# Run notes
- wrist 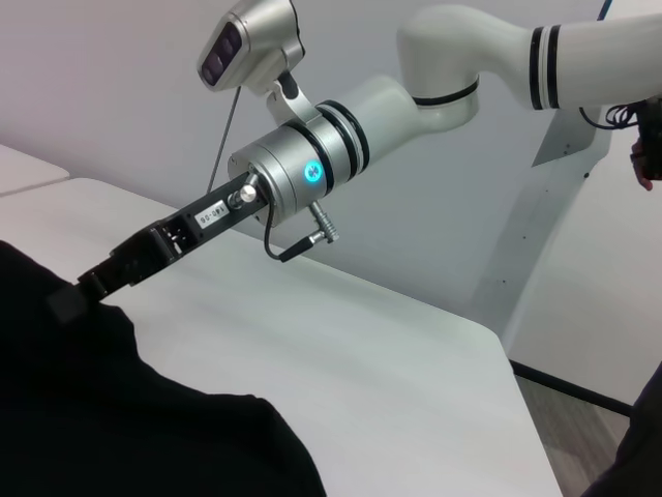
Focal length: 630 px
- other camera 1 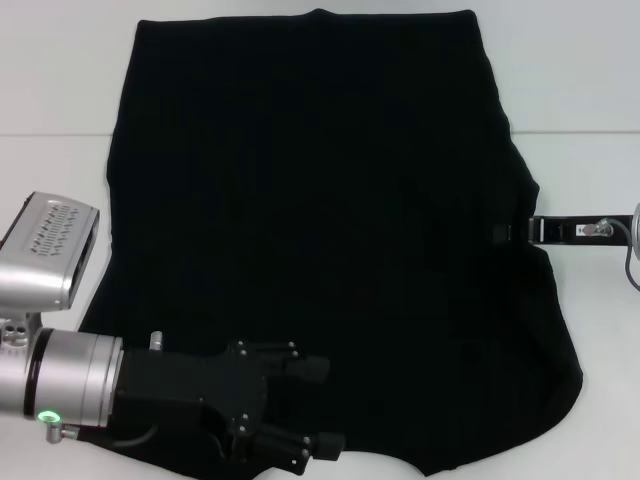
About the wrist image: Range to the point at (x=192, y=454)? approx. 36.4 cm
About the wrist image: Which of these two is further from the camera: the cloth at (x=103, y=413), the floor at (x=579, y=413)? the floor
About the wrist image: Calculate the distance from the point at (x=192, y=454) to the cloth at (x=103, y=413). approx. 5.9 cm
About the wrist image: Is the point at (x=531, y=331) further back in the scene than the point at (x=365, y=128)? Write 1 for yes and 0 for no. 1
